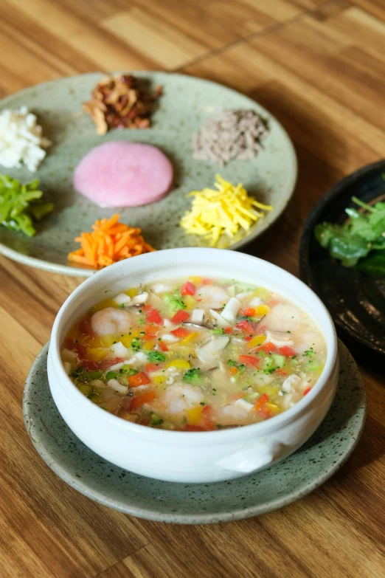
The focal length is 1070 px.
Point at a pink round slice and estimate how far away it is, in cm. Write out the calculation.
Position in the image: (123, 174)
Edges: (74, 176), (172, 173)
Size in pixels = √((172 - 74)² + (176 - 173)²) = 98 px
True size ≈ 6.7 cm
Distance from the camera = focal length · true size / size in pixels = 1070 · 6.7 / 98 = 73.2 cm
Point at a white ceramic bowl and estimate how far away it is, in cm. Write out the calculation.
Position in the image: (192, 445)
Edges: (48, 367), (333, 390)
Size in pixels = √((333 - 48)² + (390 - 367)²) = 286 px
True size ≈ 13.2 cm
Distance from the camera = focal length · true size / size in pixels = 1070 · 13.2 / 286 = 49.4 cm
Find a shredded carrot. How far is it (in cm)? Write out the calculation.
Position in the image: (109, 243)
Edges: (68, 254), (142, 237)
Size in pixels = √((142 - 68)² + (254 - 237)²) = 76 px
True size ≈ 4.6 cm
Distance from the camera = focal length · true size / size in pixels = 1070 · 4.6 / 76 = 64.8 cm
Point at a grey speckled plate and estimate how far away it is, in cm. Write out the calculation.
Position in the image: (197, 495)
Edges: (46, 463), (347, 457)
Size in pixels = √((347 - 46)² + (463 - 457)²) = 301 px
True size ≈ 14.2 cm
Distance from the camera = focal length · true size / size in pixels = 1070 · 14.2 / 301 = 50.5 cm
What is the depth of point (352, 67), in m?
0.858
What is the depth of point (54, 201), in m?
0.717
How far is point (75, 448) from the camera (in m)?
0.516
